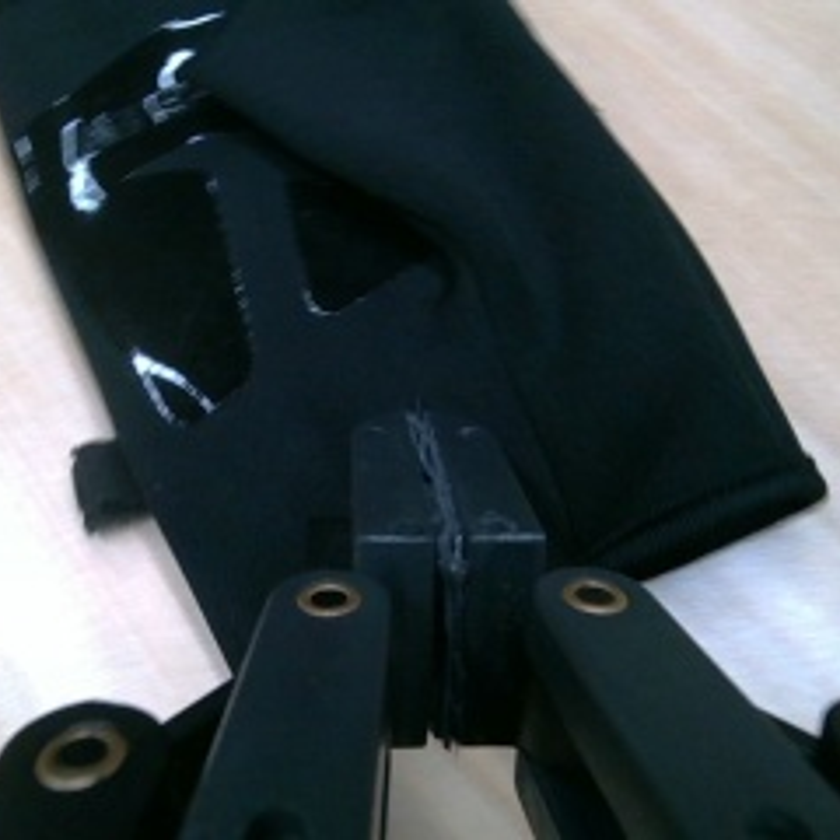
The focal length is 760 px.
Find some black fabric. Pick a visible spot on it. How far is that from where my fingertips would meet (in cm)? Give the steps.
Where the fingertips would meet: pixel (412, 463), depth ≈ 11.2 cm
Black fabric: pixel (537, 323), depth ≈ 11.8 cm
Forward = object depth - fingertip depth = 11.8 - 11.2 = 0.6 cm
Right of the fingertips ≈ 2.0 cm
Down from the fingertips ≈ -2.1 cm
Distance = √(forward² + right² + down²) = √(0.6² + 2.0² + (-2.1)²) = 3.0 cm
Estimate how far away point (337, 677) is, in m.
0.058
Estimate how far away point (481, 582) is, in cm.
7.3
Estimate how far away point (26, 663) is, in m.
0.111
